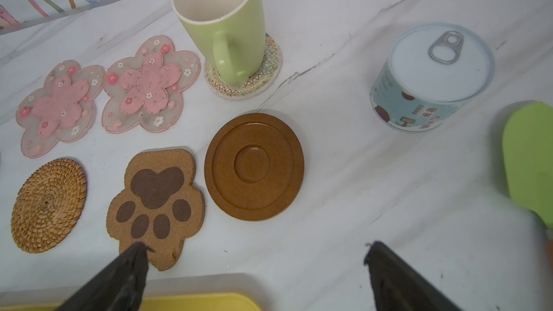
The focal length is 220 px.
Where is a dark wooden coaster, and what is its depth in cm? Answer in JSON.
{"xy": [255, 153], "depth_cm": 24.7}
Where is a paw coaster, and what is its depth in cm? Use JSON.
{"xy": [157, 210], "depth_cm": 24.8}
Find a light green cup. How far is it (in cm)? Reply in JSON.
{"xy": [226, 21], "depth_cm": 18.8}
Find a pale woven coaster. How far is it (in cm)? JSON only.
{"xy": [50, 199], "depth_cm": 28.6}
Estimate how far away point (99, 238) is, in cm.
25.8
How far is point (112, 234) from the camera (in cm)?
25.0
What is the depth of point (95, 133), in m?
0.313
